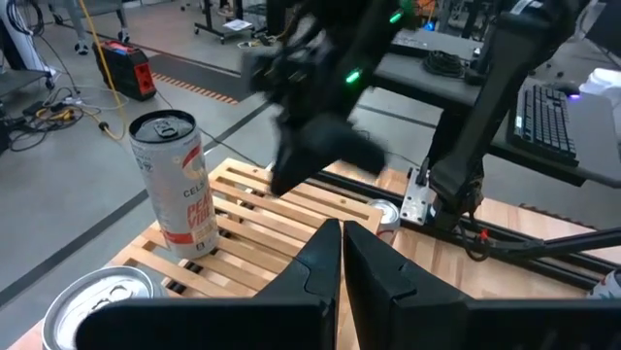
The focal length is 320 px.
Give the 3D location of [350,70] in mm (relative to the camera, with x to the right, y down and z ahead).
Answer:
(31, -89, 261)

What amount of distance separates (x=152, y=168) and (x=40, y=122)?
9.363 ft

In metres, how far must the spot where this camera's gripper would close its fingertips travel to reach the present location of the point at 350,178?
0.630

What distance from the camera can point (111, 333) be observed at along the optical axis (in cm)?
3.5

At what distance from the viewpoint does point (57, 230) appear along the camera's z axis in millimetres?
1604

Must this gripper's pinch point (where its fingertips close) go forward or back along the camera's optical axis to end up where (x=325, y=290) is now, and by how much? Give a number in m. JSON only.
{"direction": "back", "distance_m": 0.049}

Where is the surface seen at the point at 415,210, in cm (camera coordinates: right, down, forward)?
(21.0, 6.6, 64.3)

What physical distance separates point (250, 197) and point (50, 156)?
2.334 meters

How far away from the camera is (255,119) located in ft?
8.620

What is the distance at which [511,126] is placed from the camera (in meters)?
0.815

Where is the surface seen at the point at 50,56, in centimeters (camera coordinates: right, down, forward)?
(-273.4, -126.0, 324.0)

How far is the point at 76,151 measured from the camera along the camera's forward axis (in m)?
2.122

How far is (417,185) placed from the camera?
708 mm

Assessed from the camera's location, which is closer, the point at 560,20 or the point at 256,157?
the point at 560,20

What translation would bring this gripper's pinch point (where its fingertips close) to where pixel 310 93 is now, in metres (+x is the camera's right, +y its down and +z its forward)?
(-0.012, -0.089, 0.153)

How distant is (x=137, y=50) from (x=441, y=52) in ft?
8.303

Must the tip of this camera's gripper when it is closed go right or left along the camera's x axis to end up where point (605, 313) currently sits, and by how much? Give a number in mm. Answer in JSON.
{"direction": "right", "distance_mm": 22}

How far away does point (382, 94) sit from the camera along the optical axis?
10.496ft

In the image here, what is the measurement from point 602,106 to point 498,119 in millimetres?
855

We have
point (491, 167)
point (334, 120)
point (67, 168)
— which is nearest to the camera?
point (334, 120)

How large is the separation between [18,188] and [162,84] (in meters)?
1.545

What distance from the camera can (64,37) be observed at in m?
3.702

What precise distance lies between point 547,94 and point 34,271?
217.8 cm

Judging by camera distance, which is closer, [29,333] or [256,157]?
[29,333]

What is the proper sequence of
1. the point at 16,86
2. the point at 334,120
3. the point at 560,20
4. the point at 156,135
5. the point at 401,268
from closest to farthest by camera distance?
the point at 401,268, the point at 334,120, the point at 156,135, the point at 560,20, the point at 16,86

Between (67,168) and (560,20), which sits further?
(67,168)

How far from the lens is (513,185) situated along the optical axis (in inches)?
85.31
